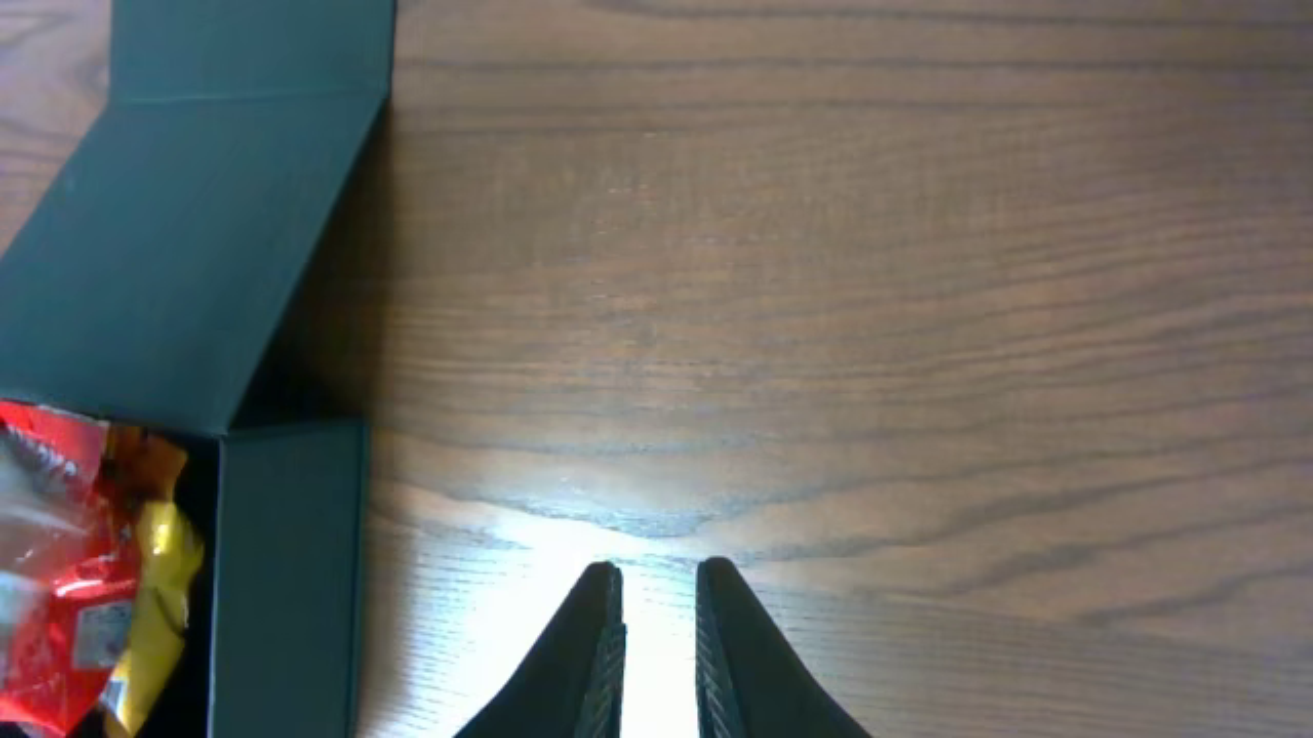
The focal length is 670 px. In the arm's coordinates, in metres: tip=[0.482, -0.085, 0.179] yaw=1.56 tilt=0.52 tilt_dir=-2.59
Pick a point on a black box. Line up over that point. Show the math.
Black box: at (156, 257)
Where the gripper would land: (785, 453)
Offset right in the image ≈ -0.291 m
Offset up in the image ≈ 0.087 m
Image right, in the arm's axes = (cos(yaw), sin(yaw)) = (cos(1.56), sin(1.56)) = (0.011, 1.000)
Image up, in the arm's axes = (-sin(yaw), cos(yaw)) = (-1.000, 0.011)
Move = offset right × image right + offset up × image up = -0.291 × (0.011, 1.000) + 0.087 × (-1.000, 0.011) = (-0.090, -0.290) m
Goal = tip + move = (0.482, -0.085) + (-0.090, -0.290) = (0.392, -0.375) m
Distance to move = √((-0.090)² + (-0.290)²) = 0.304 m
Lined up before the move (within 0.02 m)? 0.304 ≥ 0.02, so no
